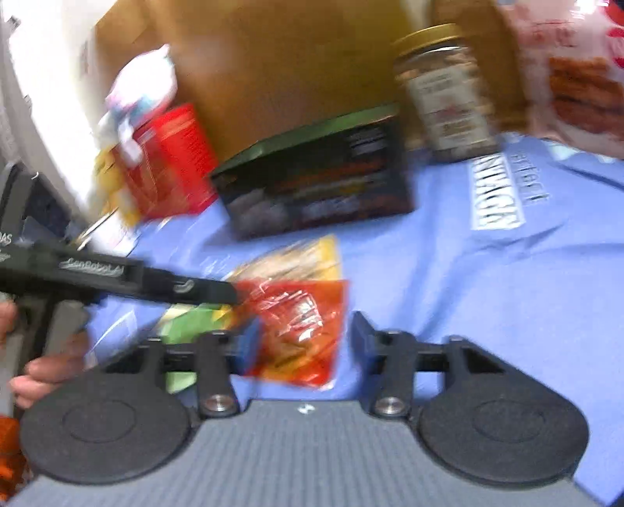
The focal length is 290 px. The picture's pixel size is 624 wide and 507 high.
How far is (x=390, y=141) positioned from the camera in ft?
0.683

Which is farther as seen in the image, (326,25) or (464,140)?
(326,25)

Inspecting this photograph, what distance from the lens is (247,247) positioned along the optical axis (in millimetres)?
304

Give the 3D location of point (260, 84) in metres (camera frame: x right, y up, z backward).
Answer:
(-0.069, 0.268, -0.413)

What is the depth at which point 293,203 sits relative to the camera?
0.273 m

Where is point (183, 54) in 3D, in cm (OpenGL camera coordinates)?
(-22.0, 35.9, -41.4)

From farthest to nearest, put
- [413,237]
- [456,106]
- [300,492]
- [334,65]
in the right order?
[334,65]
[456,106]
[413,237]
[300,492]

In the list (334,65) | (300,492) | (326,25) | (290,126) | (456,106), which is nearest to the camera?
(300,492)

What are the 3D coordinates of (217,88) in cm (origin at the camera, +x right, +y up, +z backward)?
(-15.3, 28.6, -44.4)

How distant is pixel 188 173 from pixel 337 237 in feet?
1.100

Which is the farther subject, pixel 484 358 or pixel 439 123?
pixel 439 123

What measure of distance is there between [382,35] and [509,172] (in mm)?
243

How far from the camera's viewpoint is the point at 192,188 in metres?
0.473

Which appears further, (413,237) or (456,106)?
(456,106)

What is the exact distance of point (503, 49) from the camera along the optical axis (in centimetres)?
22.9

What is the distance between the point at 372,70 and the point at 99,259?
38.9 centimetres

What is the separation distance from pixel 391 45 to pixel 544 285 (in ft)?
1.123

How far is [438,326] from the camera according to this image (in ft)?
0.454

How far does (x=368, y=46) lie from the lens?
314 mm

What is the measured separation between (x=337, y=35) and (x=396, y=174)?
25.2 cm

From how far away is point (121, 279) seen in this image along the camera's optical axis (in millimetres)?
124

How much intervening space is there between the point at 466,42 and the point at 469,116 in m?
0.125

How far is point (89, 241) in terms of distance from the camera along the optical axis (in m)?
0.434
